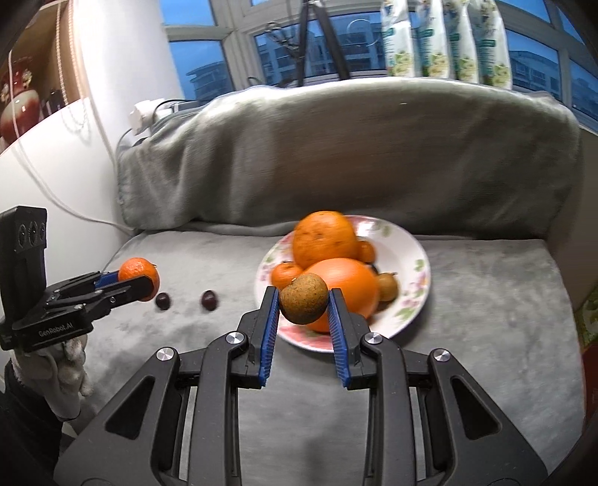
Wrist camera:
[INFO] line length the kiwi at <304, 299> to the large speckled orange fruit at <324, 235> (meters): 0.12
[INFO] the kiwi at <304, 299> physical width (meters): 0.03
